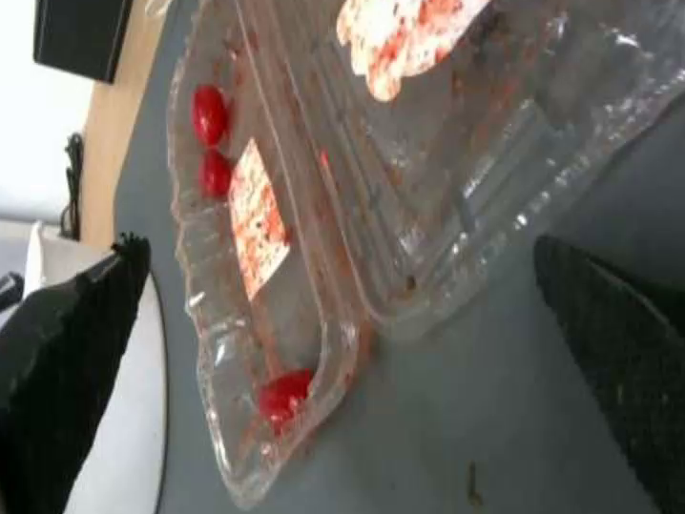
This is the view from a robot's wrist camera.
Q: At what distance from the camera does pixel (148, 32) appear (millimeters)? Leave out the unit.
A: 464
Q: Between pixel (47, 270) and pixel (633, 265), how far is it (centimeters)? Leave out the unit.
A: 34.3
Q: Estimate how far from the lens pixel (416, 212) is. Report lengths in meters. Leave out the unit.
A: 0.164
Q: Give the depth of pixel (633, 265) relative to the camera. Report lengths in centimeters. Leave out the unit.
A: 11.3
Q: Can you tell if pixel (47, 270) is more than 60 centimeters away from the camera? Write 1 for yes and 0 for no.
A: 0
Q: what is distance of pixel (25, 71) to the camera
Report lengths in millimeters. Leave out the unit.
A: 685
